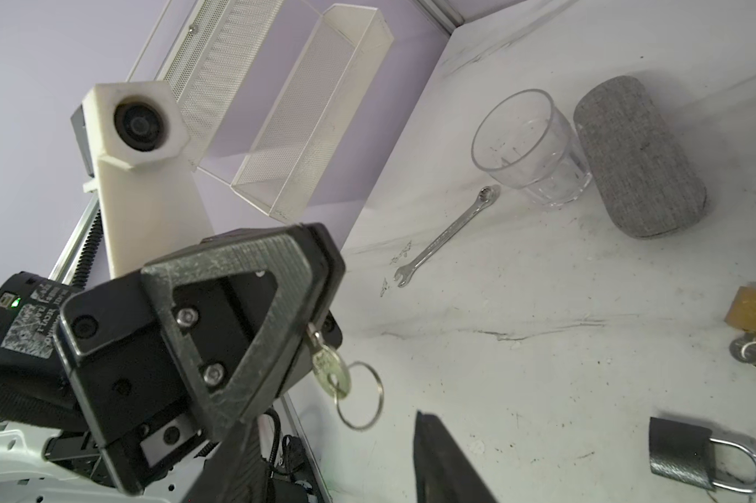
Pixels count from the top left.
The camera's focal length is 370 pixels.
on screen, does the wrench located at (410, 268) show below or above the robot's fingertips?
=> Above.
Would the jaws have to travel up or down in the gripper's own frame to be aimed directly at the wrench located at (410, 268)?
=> Down.
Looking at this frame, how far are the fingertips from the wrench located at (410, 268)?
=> 44.1 cm.
